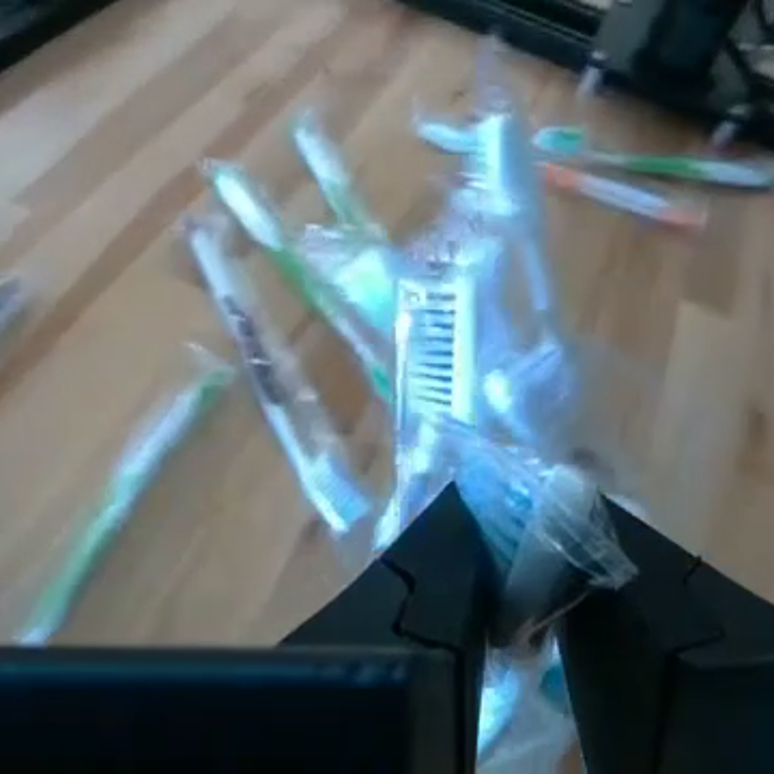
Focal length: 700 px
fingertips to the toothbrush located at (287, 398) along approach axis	7.8 in
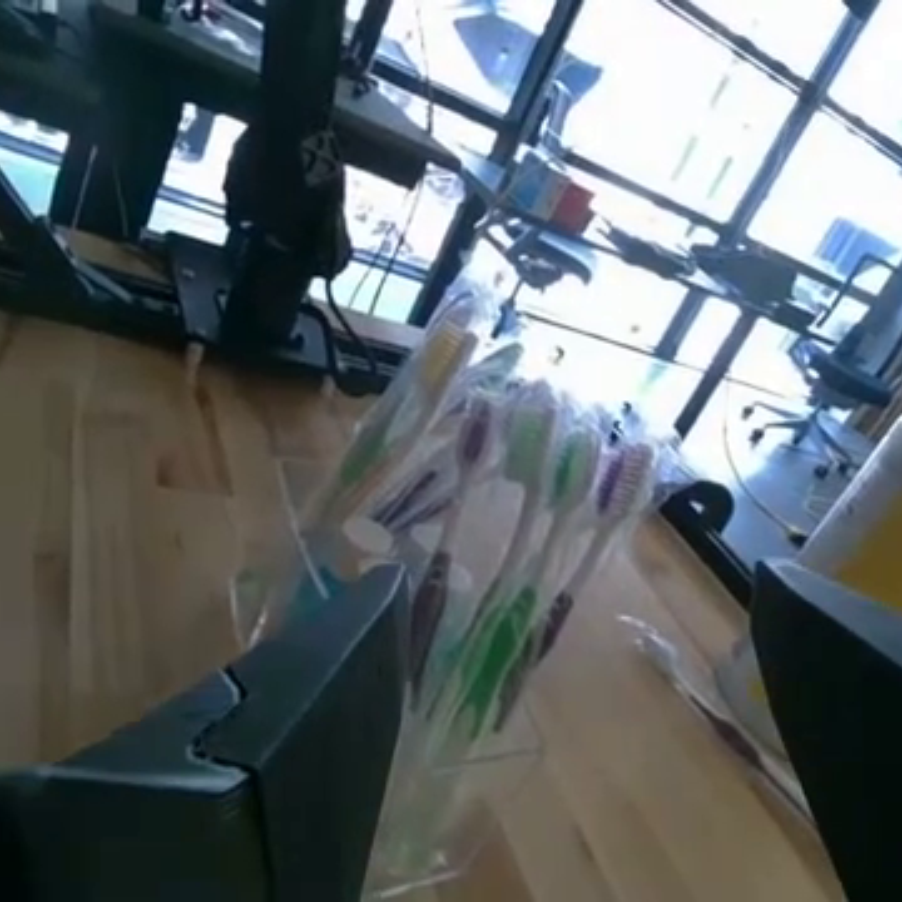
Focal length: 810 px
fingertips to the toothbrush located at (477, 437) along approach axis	8.0 in
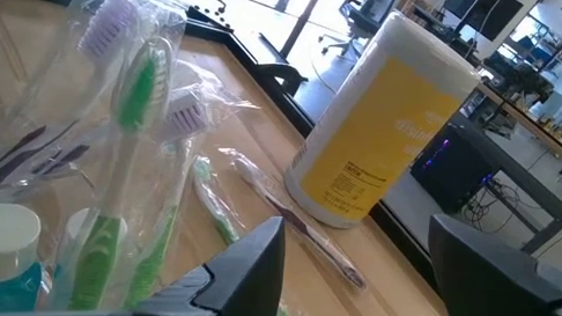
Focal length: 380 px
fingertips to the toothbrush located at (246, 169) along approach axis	10.9 in
